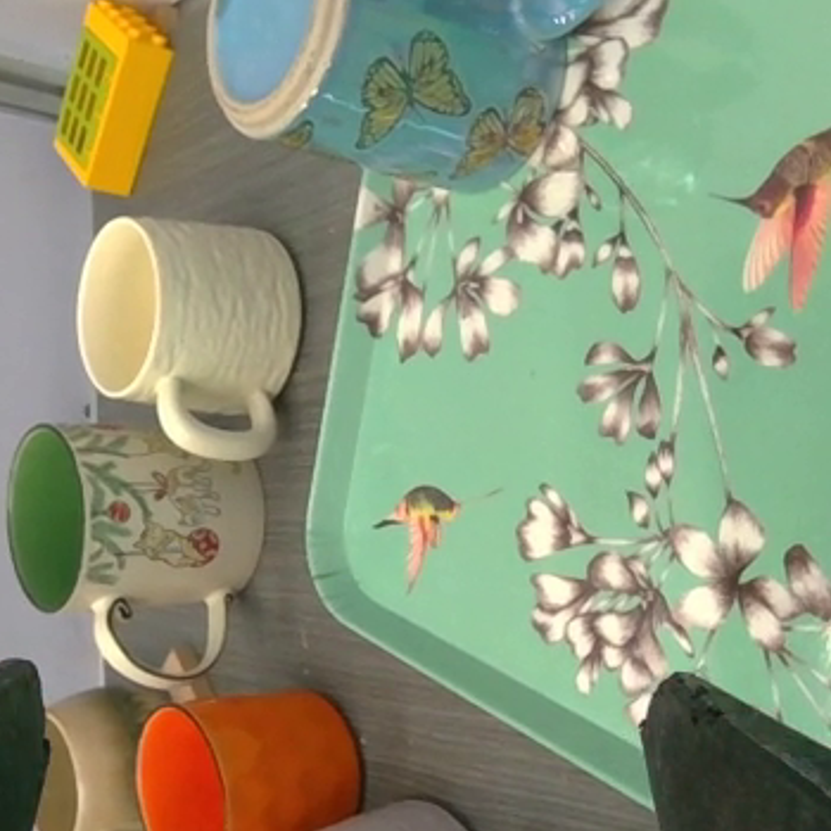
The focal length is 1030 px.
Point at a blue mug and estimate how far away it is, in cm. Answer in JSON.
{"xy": [400, 79], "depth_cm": 35.7}
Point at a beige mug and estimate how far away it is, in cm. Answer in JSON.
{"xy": [84, 822], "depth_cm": 58.3}
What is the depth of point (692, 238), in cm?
36.0
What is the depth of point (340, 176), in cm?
51.2
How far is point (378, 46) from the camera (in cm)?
34.6
